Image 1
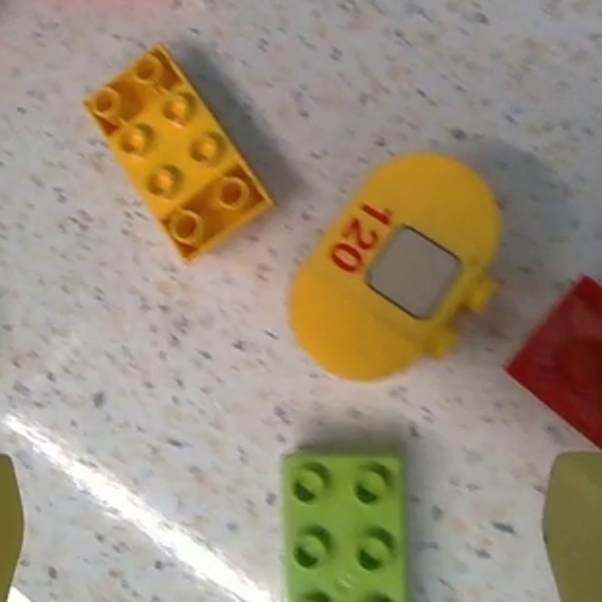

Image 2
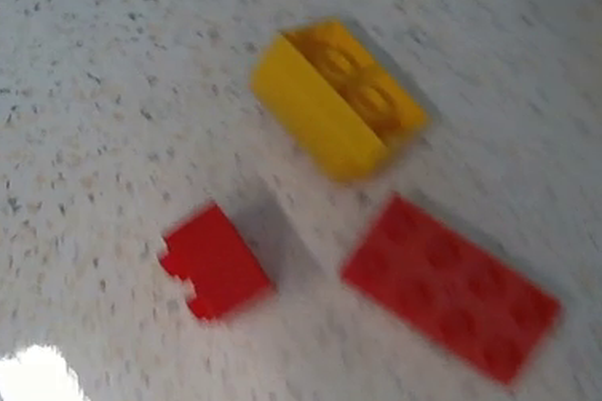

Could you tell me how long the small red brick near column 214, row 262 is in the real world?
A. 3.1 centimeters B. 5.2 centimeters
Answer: A
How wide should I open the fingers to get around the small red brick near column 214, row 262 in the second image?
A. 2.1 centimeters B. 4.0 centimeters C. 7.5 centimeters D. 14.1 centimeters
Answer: A
